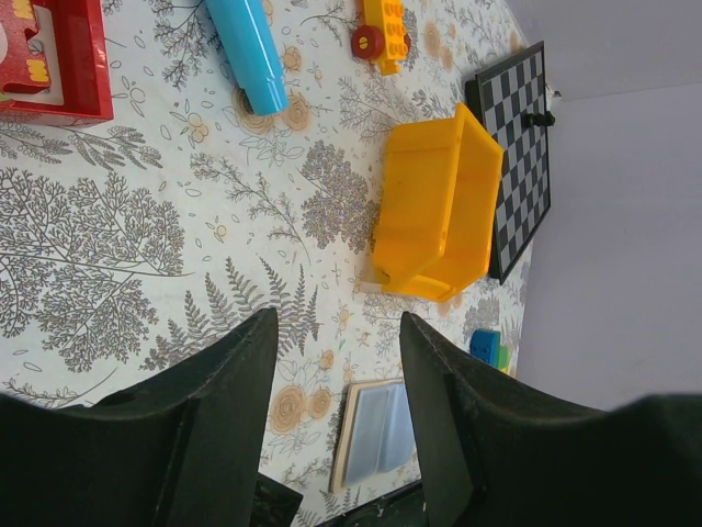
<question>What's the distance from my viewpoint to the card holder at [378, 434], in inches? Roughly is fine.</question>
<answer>Looking through the camera, the card holder at [378, 434] is about 18 in away.</answer>
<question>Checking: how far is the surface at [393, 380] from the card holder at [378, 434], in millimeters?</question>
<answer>The distance separating the surface at [393, 380] and the card holder at [378, 434] is roughly 60 mm.</answer>
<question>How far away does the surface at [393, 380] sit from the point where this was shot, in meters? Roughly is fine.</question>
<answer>The surface at [393, 380] sits 0.48 m from the camera.</answer>
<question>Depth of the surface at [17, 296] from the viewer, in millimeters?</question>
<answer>The range from the camera to the surface at [17, 296] is 204 mm.</answer>
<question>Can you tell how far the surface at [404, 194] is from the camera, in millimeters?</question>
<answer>The range from the camera to the surface at [404, 194] is 411 mm.</answer>
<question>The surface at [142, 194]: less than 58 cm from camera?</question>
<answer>yes</answer>
